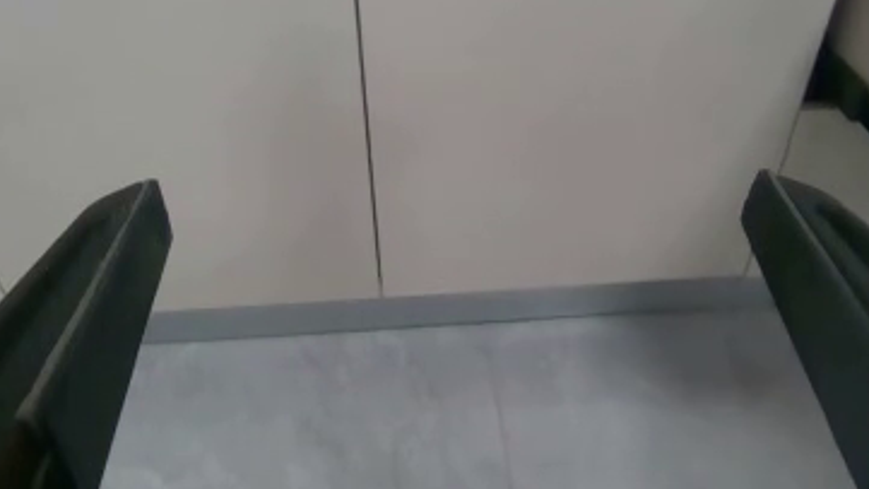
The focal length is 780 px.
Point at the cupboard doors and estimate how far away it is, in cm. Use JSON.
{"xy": [600, 13], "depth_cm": 66.6}
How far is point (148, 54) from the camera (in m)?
0.665
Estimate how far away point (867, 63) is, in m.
0.658
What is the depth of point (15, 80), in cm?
67.1
